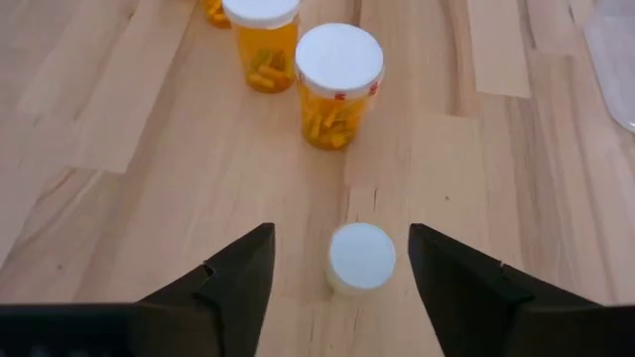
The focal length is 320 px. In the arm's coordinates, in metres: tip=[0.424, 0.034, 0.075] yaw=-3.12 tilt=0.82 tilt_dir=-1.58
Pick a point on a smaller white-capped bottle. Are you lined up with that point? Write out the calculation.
Smaller white-capped bottle: pixel (362, 257)
Going straight down, the gripper lands at: (340, 250)
Offset right in the image ≈ 0.009 m
Offset up in the image ≈ -0.002 m
Image right, in the arm's axes = (cos(yaw), sin(yaw)) = (cos(-3.12), sin(-3.12)) = (-1.000, -0.022)
Image up, in the arm's axes = (-sin(yaw), cos(yaw)) = (0.022, -1.000)
Move = offset right · image right + offset up · image up = 0.009 · (-1.000, -0.022) + (-0.002) · (0.022, -1.000) = (-0.009, 0.002) m
Goal = tip + move = (0.424, 0.034) + (-0.009, 0.002) = (0.415, 0.036) m
Distance to move = √((-0.009)² + 0.002²) = 0.009 m
Lined up (within 0.02 m)? 0.009 < 0.02, so yes
